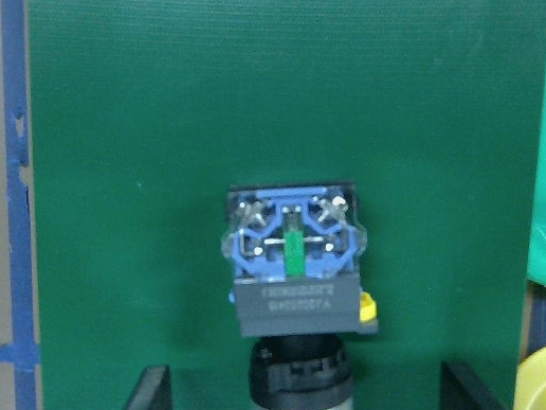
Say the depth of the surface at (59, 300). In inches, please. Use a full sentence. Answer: From the viewpoint of this photo, the surface at (59, 300) is 6.0 in away.
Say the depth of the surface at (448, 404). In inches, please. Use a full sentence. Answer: From the viewpoint of this photo, the surface at (448, 404) is 5.9 in away.
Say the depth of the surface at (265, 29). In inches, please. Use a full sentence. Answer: From the viewpoint of this photo, the surface at (265, 29) is 5.5 in away.
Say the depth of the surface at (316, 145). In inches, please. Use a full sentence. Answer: From the viewpoint of this photo, the surface at (316, 145) is 5.7 in away.
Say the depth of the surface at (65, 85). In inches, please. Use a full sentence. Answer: From the viewpoint of this photo, the surface at (65, 85) is 5.6 in away.
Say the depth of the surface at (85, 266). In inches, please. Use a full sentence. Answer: From the viewpoint of this photo, the surface at (85, 266) is 5.9 in away.
